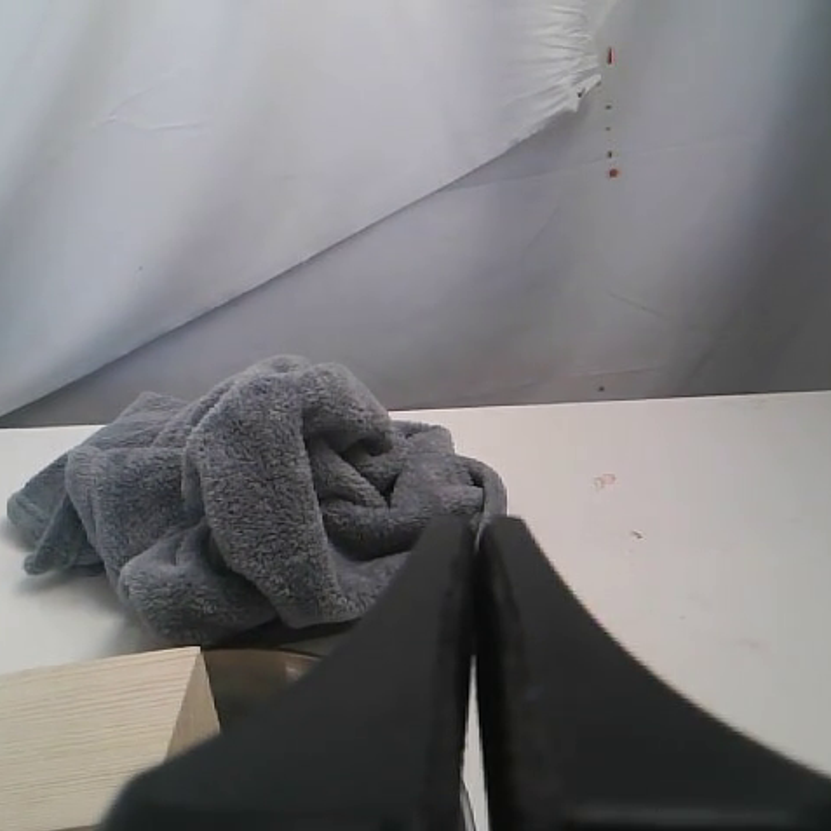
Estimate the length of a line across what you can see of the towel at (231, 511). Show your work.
Real span ≈ 26.7 cm
Edges: (25, 568), (453, 450)
Span in pixels = √((453 − 25)² + (568 − 450)²) = 444 px
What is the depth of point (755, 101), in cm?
82.6
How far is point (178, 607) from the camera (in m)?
0.417
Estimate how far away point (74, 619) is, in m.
0.493
